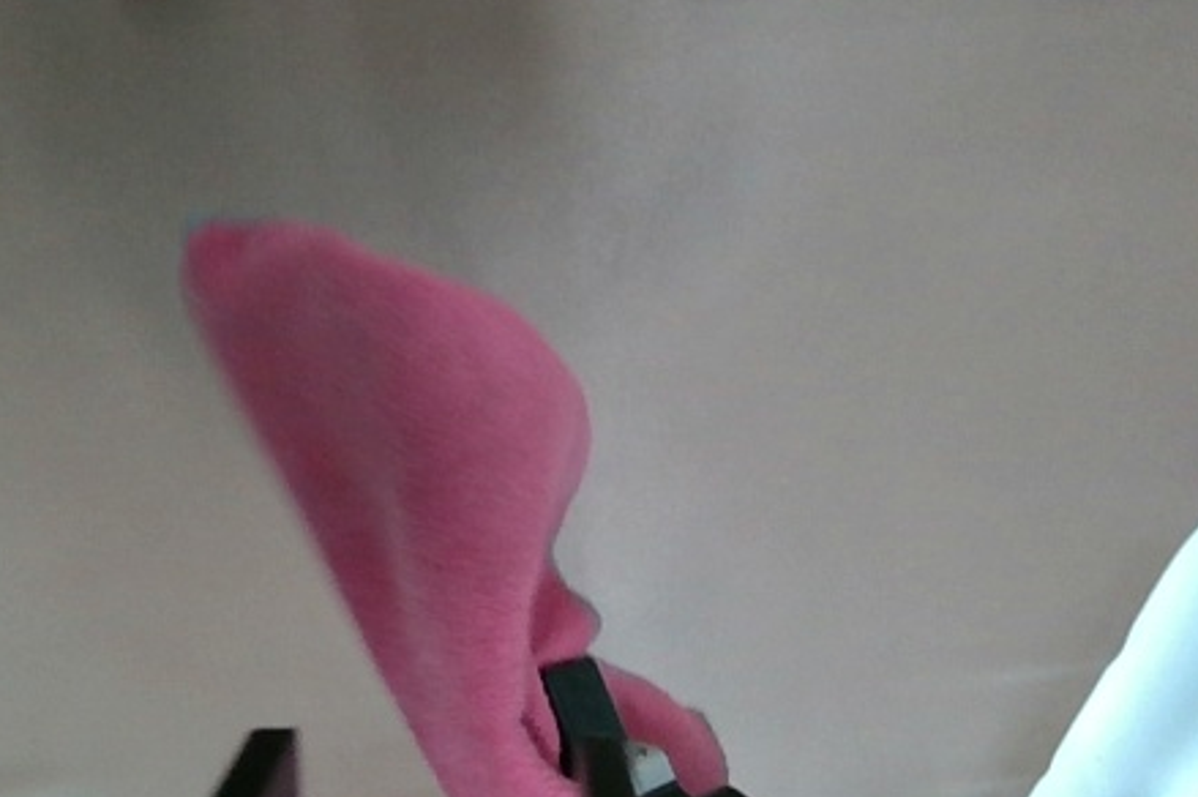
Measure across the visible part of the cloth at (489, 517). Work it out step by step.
True size ≈ 5.7 cm
Edge pixels: (341, 596), (585, 467)
Size in the image = √((585 - 341)² + (596 - 467)²) = 276 px
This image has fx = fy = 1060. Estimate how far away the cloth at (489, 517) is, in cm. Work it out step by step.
Distance from the camera = focal length · true size / size in the image = 1060 · 5.7 / 276 = 21.9 cm
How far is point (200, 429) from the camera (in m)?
0.533
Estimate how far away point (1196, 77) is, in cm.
43.9
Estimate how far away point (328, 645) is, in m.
0.684
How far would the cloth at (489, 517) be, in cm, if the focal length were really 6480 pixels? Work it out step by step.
Distance from the camera = focal length · true size / size in the image = 6480 · 5.7 / 276 = 133.8 cm
